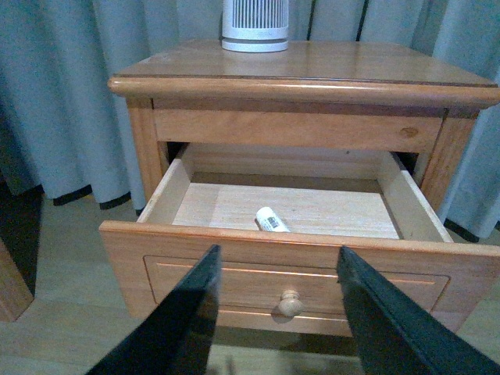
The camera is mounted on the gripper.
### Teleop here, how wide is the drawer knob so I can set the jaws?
2.3 centimetres

